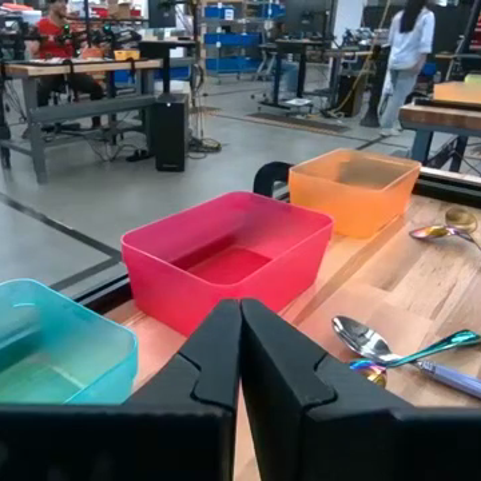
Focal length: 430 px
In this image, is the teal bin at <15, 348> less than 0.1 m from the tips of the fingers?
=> No
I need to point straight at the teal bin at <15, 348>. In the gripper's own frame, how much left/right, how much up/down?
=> Left by 0.146 m, then down by 0.121 m
